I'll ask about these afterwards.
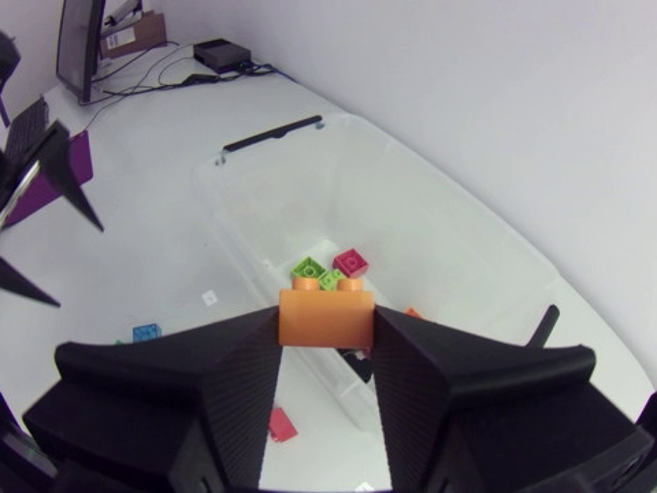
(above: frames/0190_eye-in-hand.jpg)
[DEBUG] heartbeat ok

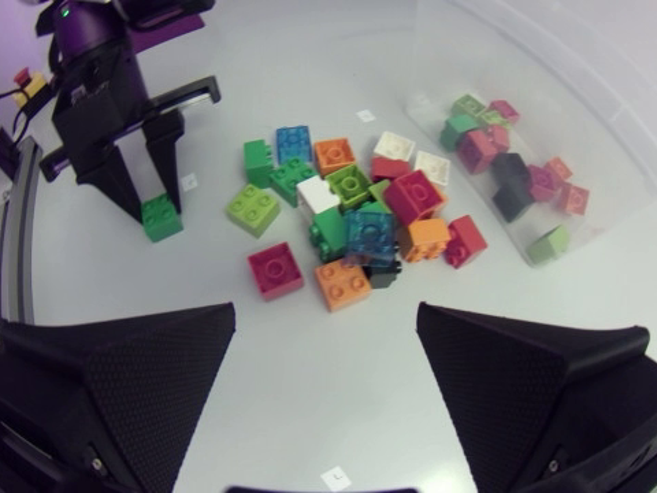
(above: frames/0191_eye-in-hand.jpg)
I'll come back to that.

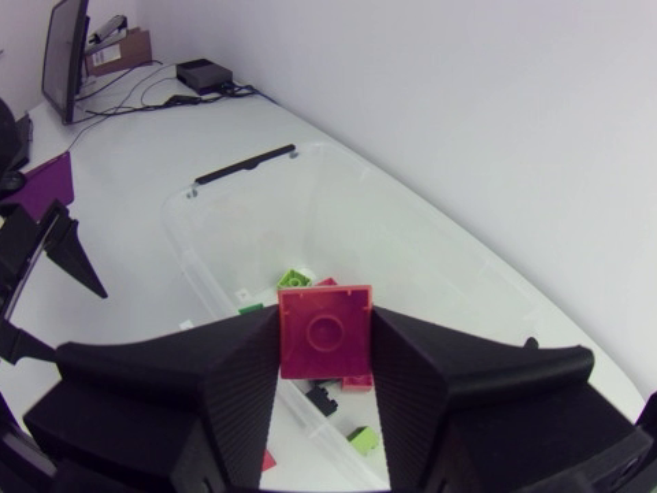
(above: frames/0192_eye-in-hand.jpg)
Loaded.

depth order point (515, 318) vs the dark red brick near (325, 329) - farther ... Point (515, 318).
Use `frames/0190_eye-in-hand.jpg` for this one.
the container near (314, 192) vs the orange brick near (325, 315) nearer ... The orange brick.
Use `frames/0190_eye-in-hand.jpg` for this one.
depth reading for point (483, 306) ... 27.1cm.
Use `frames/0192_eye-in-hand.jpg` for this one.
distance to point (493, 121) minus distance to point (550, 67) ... 11.4cm.
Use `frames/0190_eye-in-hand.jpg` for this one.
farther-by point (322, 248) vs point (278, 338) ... 32.4cm.
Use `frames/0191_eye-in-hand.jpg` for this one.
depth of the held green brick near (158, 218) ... 23.4cm.
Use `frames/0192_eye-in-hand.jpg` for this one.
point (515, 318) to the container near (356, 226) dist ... 18.1cm.
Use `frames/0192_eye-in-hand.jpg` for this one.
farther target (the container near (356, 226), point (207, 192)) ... The container near (356, 226).
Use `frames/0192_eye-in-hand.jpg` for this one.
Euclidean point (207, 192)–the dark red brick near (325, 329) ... 20.2cm.
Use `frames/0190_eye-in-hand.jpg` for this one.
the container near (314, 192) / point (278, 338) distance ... 27.2cm.
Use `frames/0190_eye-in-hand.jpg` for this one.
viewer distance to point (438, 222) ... 28.0cm.
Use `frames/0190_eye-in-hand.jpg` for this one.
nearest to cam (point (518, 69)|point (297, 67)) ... Point (518, 69).
